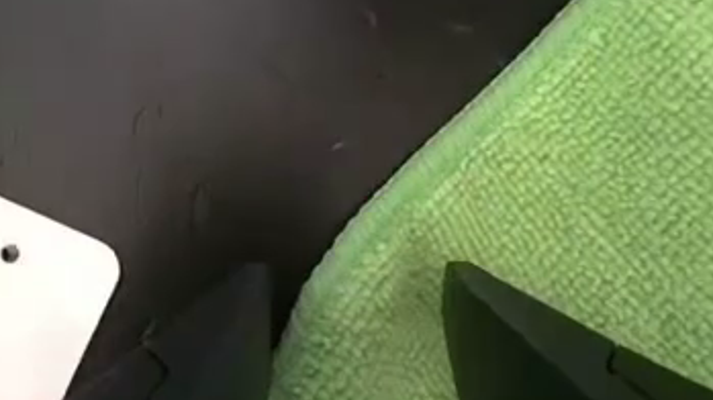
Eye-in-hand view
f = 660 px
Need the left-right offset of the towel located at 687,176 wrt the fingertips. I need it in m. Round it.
right by 0.06m
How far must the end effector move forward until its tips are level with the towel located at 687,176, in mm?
11mm
